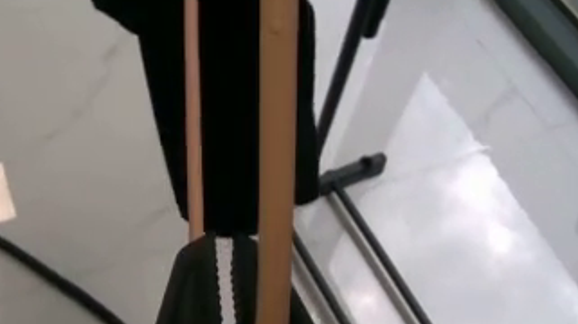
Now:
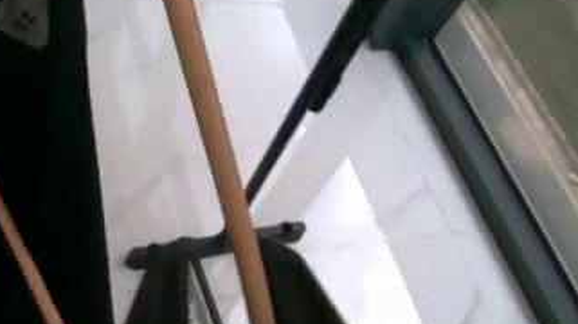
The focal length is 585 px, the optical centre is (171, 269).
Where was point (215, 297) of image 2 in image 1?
[307, 246]
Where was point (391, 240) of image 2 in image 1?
[483, 151]
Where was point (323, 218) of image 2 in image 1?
[407, 144]
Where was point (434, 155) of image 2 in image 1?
[517, 52]
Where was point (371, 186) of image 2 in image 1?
[452, 100]
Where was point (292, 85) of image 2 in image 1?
[348, 16]
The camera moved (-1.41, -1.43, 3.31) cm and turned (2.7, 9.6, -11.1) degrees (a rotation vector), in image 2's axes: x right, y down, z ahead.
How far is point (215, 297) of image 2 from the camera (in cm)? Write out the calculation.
Same point in image 1: (307, 246)
Lens distortion: small
Corrected for the turn = (307, 246) rotated by (-2.7, -9.6, 11.1) degrees = (206, 290)
Disparity in x = 206 − 215 = -9 px, too small to triangulate
Depth ≈ 120.1 cm
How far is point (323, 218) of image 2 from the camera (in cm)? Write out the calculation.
Same point in image 1: (407, 144)
Lens distortion: small
Corrected for the turn = (407, 144) rotated by (-2.7, -9.6, 11.1) degrees = (314, 214)
Disparity in x = 314 − 323 = -9 px, too small to triangulate
Depth ≈ 134.0 cm
